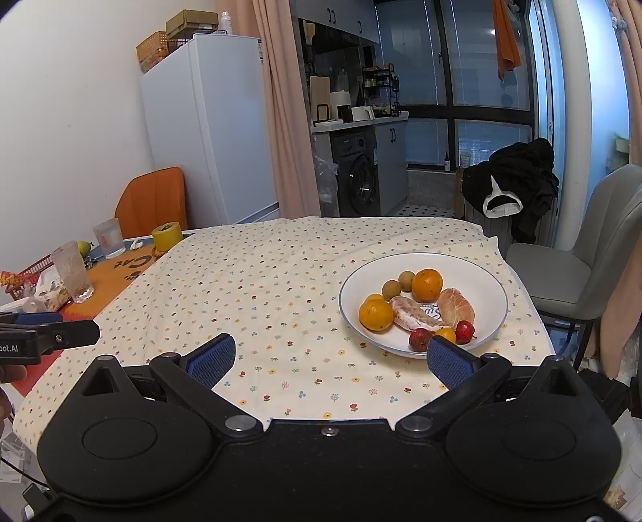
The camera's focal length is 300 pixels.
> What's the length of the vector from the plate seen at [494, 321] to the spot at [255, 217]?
121.8 cm
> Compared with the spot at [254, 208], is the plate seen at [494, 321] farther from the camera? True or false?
False
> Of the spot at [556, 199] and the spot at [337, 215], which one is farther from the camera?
The spot at [337, 215]
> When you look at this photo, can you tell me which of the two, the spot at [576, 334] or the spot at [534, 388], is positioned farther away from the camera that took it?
The spot at [576, 334]
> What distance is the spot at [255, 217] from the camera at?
135.5 cm
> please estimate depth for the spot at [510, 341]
29.8 cm
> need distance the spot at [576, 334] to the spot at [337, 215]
158.8 cm
